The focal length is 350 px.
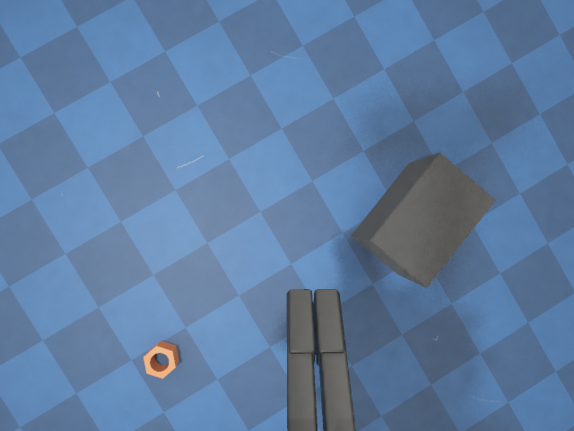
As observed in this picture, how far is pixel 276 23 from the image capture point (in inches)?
9.71

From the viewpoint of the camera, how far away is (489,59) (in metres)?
0.26

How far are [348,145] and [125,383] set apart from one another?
0.23 m

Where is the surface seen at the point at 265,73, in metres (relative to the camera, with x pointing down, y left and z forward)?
(-0.100, 0.015, 0.246)

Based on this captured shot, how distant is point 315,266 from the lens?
0.25 m

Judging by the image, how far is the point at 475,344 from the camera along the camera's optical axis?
25.7cm

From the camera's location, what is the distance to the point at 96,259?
0.24 metres

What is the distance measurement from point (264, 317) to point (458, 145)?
0.615 ft

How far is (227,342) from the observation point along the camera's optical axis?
0.25 m

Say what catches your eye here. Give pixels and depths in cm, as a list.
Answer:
- box (423, 218): 20.6 cm
- nut (157, 367): 23.8 cm

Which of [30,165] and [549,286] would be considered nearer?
[30,165]

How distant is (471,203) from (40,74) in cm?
29.1

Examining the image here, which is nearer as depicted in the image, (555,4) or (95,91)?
(95,91)

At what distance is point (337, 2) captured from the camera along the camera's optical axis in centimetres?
24.9

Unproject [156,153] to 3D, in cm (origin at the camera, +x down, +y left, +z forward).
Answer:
(-4.2, 9.0, 24.2)

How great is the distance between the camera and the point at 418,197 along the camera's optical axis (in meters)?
0.21
